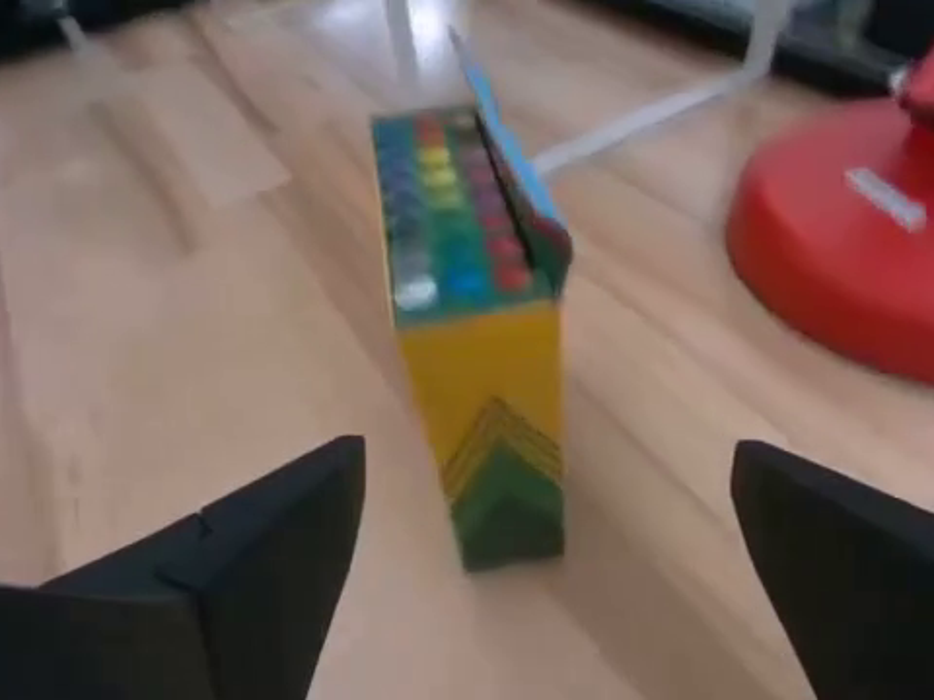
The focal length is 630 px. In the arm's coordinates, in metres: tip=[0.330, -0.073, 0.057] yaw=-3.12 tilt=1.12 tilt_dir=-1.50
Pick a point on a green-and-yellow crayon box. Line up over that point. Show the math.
Green-and-yellow crayon box: at (475, 310)
Spot straight below the gripper: (570, 619)
Gap right in the image ≈ -0.013 m
Gap up in the image ≈ 0.013 m
Image right, in the arm's axes = (cos(yaw), sin(yaw)) = (cos(-3.12), sin(-3.12)) = (-1.000, -0.022)
Image up, in the arm's axes = (-sin(yaw), cos(yaw)) = (0.022, -1.000)
Move = gap right × image right + gap up × image up = -0.013 × (-1.000, -0.022) + 0.013 × (0.022, -1.000) = (0.013, -0.013) m
Goal = tip + move = (0.330, -0.073) + (0.013, -0.013) = (0.343, -0.086) m
Distance to move = √(0.013² + (-0.013)²) = 0.018 m
Lined up before moving (within 0.02 m)? 0.018 < 0.02, so yes
